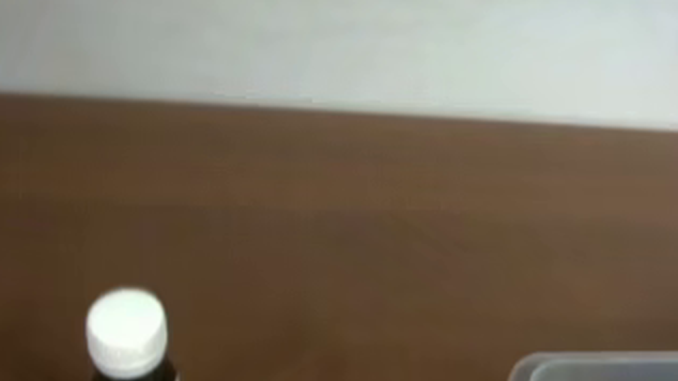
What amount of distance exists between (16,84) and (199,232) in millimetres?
247

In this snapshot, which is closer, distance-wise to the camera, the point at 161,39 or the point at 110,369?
the point at 110,369

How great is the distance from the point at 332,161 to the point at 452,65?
0.146m

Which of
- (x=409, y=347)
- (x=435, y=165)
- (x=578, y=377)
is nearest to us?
(x=578, y=377)

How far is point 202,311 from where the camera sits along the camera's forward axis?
0.423 metres

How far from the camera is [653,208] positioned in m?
0.564

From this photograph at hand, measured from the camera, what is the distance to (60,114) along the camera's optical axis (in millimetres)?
578

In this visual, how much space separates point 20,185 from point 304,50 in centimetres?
25.3

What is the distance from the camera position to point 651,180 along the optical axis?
0.596 m

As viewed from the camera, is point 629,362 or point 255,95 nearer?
point 629,362

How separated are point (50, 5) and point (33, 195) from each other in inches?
6.61

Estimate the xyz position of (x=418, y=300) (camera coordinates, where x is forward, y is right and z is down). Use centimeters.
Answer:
(45.0, 5.1, 7.1)

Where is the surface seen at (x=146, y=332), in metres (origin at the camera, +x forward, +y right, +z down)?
(0.263, -0.073, 0.054)

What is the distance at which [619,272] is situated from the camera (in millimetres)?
495

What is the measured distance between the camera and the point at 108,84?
1.973 ft

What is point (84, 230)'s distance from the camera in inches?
18.40

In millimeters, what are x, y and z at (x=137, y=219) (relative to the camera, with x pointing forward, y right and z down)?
(484, -141, 20)

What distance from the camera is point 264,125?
601mm

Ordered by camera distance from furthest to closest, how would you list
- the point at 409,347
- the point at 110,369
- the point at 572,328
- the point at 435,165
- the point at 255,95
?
the point at 255,95 → the point at 435,165 → the point at 572,328 → the point at 409,347 → the point at 110,369

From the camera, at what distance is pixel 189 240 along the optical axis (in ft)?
1.546

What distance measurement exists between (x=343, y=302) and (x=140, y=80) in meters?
0.290

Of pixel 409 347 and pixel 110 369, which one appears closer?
pixel 110 369

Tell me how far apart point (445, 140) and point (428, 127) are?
23mm
